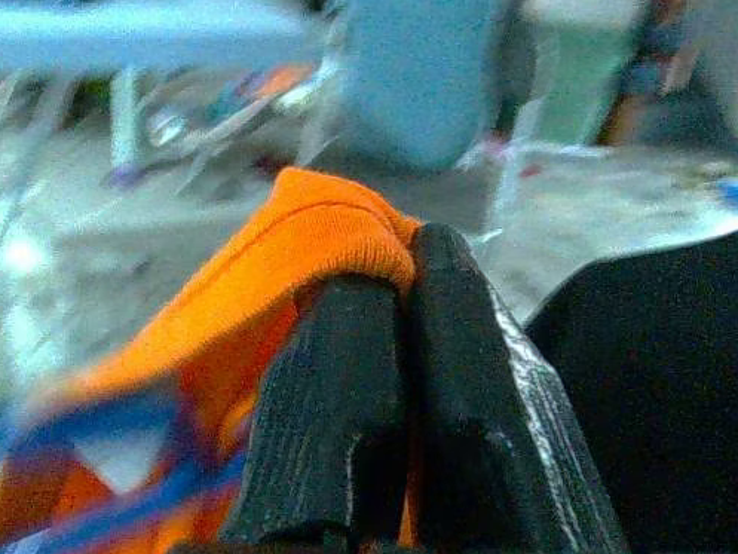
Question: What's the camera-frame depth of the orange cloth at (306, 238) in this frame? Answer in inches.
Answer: 3.1

